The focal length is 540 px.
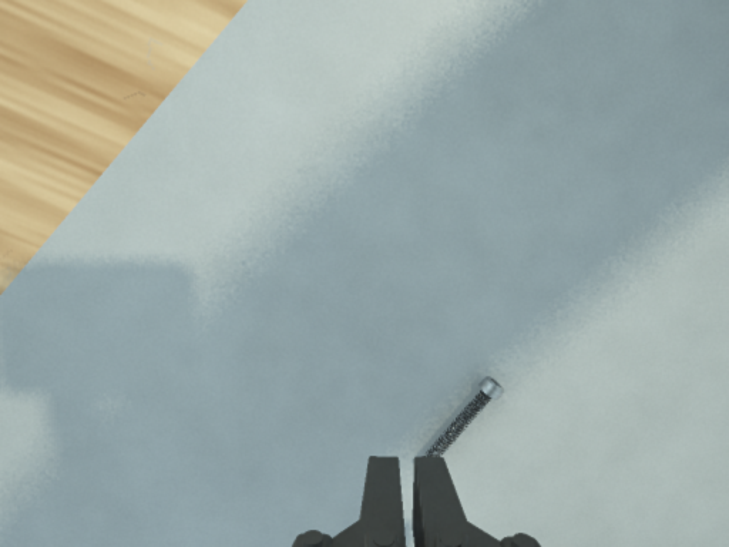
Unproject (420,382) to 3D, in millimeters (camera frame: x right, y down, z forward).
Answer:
(19, 36, 179)

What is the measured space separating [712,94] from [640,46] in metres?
0.027

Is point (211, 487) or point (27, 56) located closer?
point (27, 56)

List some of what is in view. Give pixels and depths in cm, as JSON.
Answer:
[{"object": "bolt", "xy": [466, 416], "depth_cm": 17.7}]

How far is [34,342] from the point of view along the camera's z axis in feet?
0.558

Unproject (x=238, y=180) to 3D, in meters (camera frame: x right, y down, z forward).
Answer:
(-0.037, -0.028, 0.160)

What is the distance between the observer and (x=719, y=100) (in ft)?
0.525

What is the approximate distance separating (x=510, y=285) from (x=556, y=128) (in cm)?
4.9

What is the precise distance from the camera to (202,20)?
14.9 centimetres

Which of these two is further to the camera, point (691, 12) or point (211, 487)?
point (211, 487)

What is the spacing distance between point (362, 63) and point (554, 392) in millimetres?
123

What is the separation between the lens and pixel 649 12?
0.153 meters

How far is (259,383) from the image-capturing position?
6.96 inches

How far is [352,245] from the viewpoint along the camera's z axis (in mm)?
166

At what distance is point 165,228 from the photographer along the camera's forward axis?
0.534 ft

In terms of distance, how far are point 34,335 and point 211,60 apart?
101mm

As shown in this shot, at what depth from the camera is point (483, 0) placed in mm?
150
